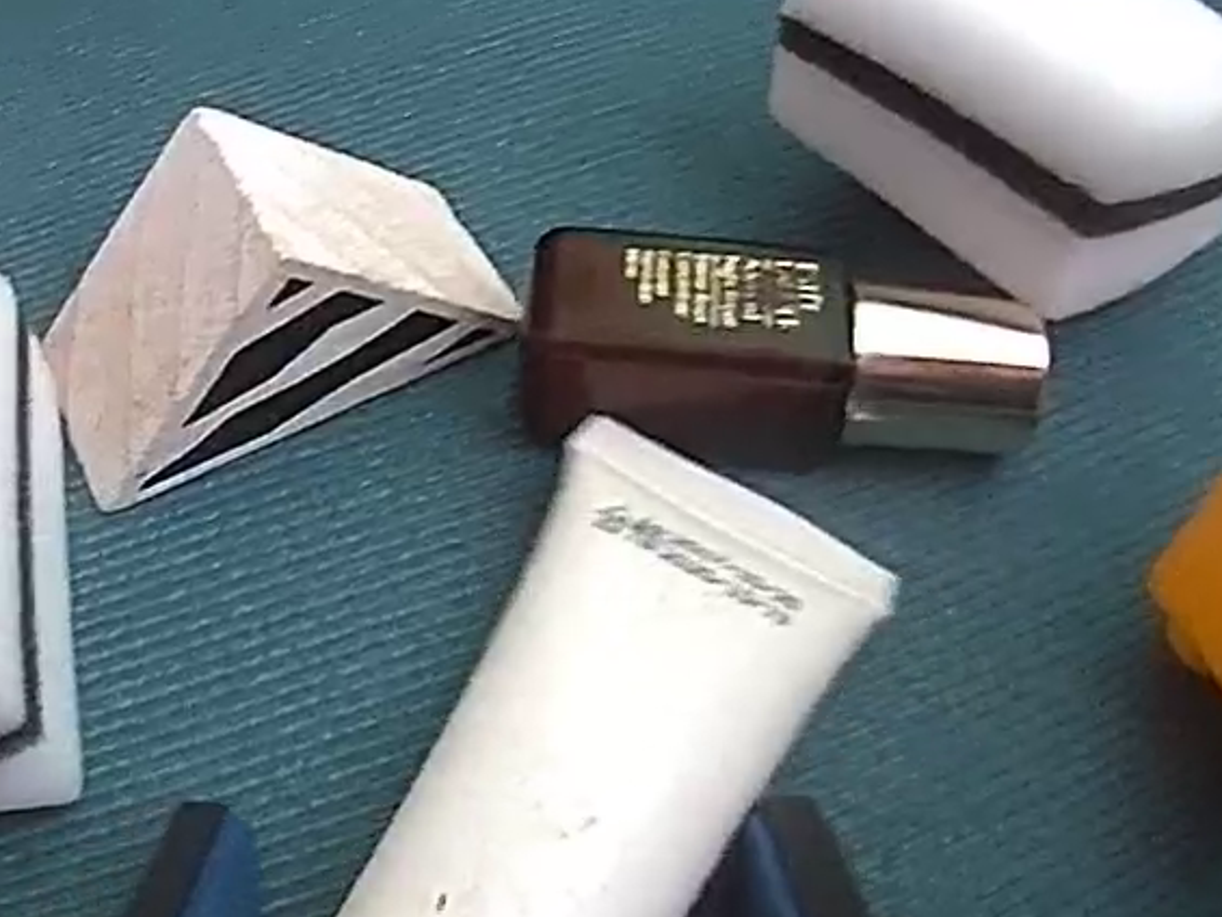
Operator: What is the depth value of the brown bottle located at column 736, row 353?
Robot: 13.9 centimetres.
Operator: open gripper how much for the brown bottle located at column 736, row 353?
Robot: 2.4 centimetres.
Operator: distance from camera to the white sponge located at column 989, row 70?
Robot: 13.2 centimetres.
